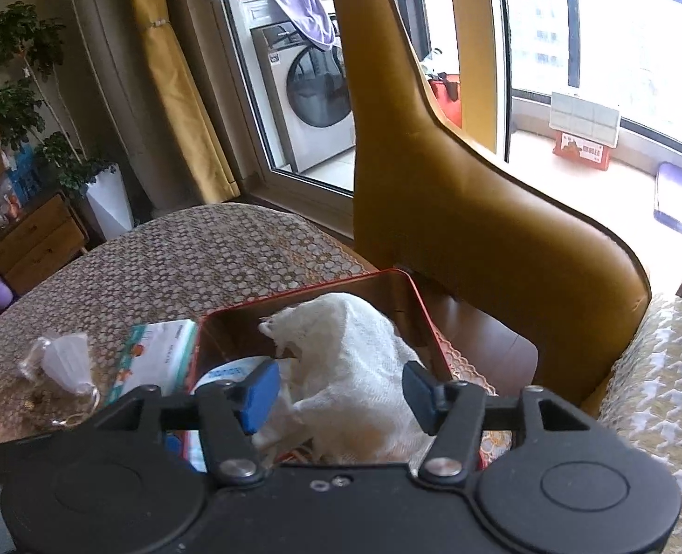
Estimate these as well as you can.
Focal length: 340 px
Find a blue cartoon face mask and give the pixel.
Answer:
I can't find the blue cartoon face mask in this picture.
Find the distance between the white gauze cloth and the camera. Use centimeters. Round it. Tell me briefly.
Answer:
Roughly 20 centimetres.
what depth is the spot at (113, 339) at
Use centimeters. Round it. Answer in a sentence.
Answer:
The camera is 37 centimetres from the spot at (113, 339).
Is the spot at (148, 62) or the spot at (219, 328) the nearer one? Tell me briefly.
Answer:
Should be the spot at (219, 328).
